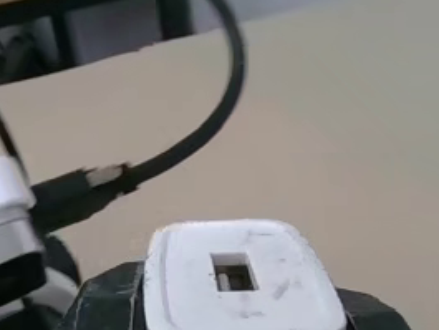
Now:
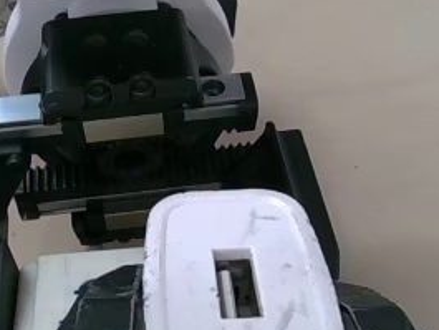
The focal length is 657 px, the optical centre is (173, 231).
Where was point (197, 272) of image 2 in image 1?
moved
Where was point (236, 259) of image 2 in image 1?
moved
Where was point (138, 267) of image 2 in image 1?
on the gripper
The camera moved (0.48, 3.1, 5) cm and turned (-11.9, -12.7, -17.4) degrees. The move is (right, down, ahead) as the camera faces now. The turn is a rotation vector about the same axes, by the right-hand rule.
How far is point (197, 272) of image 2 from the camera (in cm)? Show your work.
In image 1: it moved, so can't triangulate
Depth by eye: about 8.0 cm
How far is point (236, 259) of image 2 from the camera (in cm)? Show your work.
In image 1: it moved, so can't triangulate
Depth by eye: about 8.3 cm
